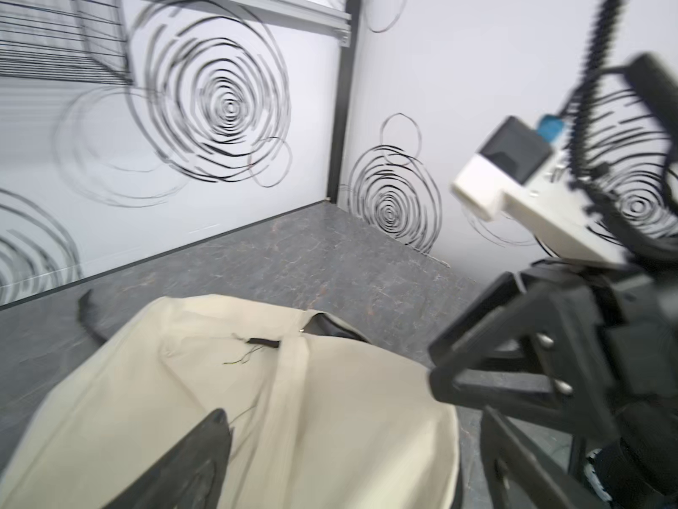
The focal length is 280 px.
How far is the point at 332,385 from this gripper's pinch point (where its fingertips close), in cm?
25.9

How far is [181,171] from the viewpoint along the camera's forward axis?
59.0 cm

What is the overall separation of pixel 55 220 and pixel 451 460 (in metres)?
0.648

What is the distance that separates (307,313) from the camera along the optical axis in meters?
0.451

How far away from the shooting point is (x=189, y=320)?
1.305 feet

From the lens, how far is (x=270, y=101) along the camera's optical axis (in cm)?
66.1

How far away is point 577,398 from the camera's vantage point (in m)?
0.122

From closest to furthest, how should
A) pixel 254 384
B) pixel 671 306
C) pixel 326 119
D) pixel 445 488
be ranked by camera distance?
pixel 671 306 → pixel 445 488 → pixel 254 384 → pixel 326 119

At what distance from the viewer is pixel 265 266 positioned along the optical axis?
0.596 m

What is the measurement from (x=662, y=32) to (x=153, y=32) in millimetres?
769

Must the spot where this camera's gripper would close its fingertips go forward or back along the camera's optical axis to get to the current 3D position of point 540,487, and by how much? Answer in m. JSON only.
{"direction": "back", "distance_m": 0.033}

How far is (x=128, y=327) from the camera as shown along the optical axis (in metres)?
0.351

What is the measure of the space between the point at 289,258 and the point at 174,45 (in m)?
0.399

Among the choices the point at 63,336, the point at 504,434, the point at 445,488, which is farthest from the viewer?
the point at 63,336

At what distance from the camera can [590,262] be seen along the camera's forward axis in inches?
5.32

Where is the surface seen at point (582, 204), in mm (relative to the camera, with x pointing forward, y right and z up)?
(140, 126, 24)

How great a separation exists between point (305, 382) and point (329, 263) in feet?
1.034

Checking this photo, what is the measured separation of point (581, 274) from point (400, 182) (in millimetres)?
658

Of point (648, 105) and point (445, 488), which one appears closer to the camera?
point (648, 105)

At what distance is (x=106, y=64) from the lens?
0.453 metres

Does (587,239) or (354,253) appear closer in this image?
(587,239)

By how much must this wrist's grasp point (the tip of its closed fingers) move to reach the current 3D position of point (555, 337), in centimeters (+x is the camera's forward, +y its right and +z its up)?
(3.0, 9.4, 1.6)

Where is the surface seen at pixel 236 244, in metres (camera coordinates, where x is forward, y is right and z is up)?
(0.644, -0.224, 0.019)

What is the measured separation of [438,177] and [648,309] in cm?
61.8

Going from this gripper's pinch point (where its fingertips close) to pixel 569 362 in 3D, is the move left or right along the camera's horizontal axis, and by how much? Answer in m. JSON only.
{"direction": "right", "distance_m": 0.099}

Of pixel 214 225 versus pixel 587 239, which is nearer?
pixel 587 239

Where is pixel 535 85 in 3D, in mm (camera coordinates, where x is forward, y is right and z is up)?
(503, 362, 290)
